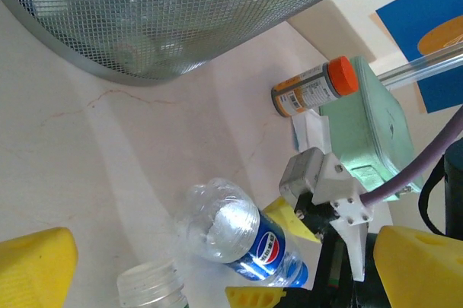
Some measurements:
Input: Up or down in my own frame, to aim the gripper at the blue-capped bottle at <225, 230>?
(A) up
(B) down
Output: B
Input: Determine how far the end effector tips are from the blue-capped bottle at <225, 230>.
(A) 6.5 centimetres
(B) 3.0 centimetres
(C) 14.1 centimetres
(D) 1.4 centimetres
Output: C
